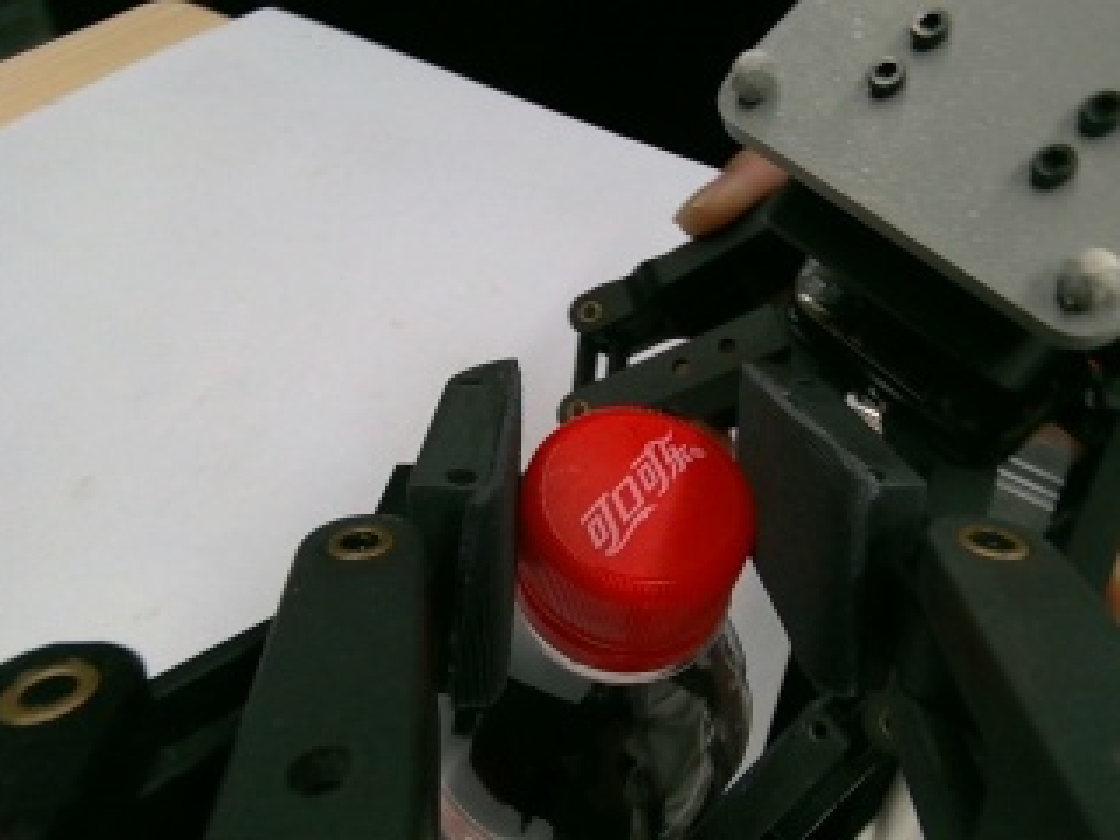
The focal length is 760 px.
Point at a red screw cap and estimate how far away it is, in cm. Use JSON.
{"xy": [635, 533], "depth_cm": 9.6}
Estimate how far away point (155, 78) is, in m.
0.48
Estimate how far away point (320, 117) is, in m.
0.48
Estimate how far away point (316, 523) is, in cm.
30.4
